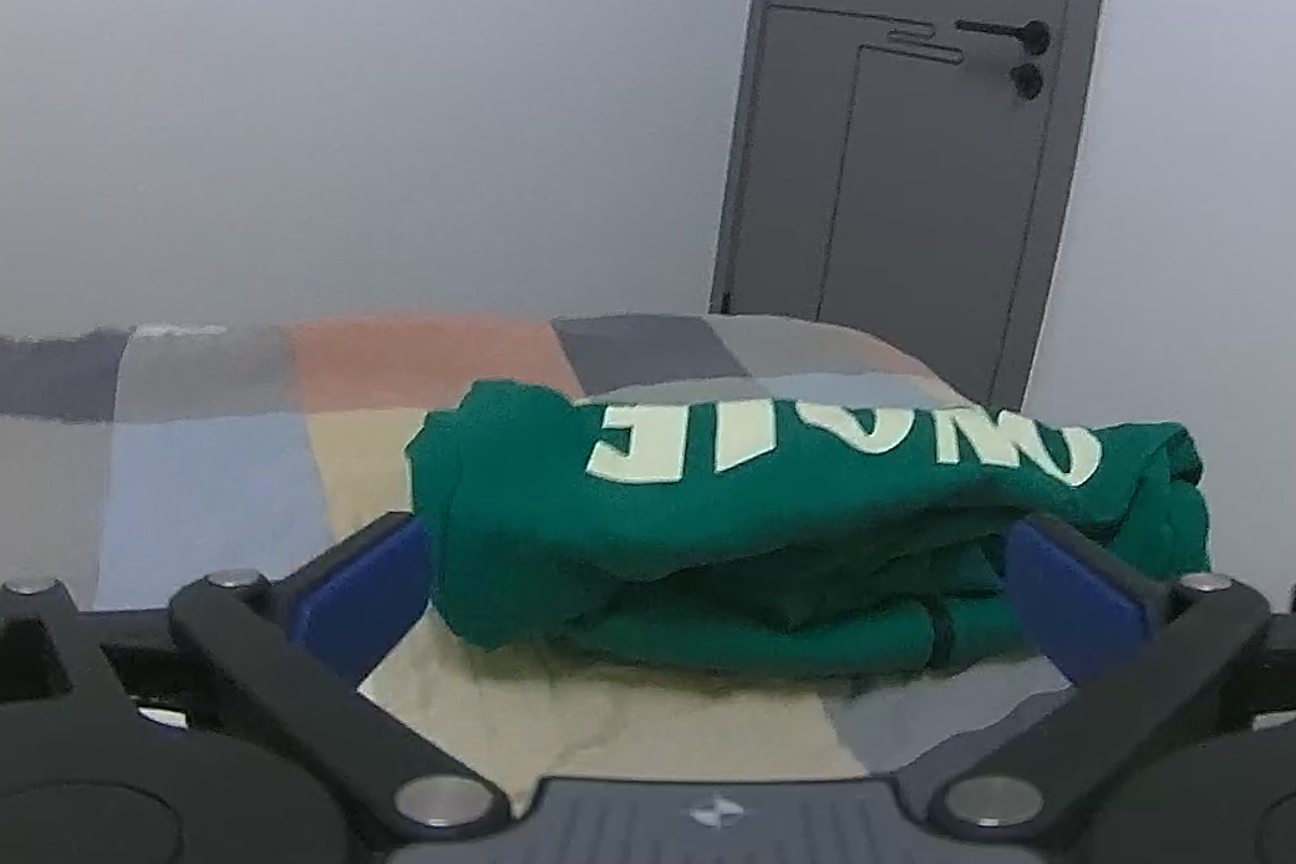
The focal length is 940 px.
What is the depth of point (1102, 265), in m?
1.231
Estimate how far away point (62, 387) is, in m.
0.630
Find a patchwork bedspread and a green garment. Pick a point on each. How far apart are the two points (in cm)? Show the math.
Patchwork bedspread: at (125, 467), depth ≈ 56.6 cm
Green garment: at (768, 539), depth ≈ 50.0 cm
Gap in the image plane ≈ 46.0 cm
Depth gap = 56.6 − 50.0 = 6.6 cm
Distance = √(gap in the image plane² + depth gap²) = √(46.0² + 6.6²) = 46.5 cm
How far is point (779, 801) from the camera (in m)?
0.060
